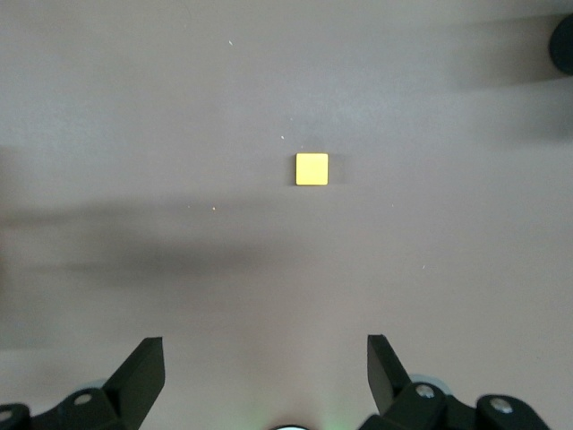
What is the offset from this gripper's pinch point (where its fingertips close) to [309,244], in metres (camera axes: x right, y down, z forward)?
(0.048, -0.010, 0.458)

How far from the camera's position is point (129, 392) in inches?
4.63

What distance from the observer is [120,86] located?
575mm

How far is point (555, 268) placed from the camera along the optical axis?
2.035 ft

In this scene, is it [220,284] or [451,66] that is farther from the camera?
[220,284]

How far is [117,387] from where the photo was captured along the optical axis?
4.49 inches

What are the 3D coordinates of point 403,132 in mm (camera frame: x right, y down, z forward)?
(192, -141, 579)

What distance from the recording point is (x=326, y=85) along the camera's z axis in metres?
0.568

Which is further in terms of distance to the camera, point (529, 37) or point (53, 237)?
point (53, 237)

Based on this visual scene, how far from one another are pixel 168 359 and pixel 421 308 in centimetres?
49.5

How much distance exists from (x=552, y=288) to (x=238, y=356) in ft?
1.964

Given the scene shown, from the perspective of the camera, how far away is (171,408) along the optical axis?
0.698 meters

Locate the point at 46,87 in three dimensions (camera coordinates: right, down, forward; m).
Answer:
(-0.409, -0.217, 0.578)

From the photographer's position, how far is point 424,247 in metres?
0.619

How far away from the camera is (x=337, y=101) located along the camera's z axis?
1.878 ft

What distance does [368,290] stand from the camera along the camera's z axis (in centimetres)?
63.7

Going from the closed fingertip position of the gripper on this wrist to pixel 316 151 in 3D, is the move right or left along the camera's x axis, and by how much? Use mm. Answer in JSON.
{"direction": "right", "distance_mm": 58}

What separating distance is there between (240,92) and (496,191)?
469 millimetres

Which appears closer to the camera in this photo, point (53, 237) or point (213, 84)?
point (213, 84)

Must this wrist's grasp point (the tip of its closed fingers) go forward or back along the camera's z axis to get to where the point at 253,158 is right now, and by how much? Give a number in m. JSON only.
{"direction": "forward", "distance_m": 0.431}

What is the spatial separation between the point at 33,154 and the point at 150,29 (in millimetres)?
300

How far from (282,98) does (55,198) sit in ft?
1.447

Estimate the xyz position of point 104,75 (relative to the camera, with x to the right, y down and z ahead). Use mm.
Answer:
(-307, -234, 572)

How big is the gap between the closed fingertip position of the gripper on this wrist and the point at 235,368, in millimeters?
572

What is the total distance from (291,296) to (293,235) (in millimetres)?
117
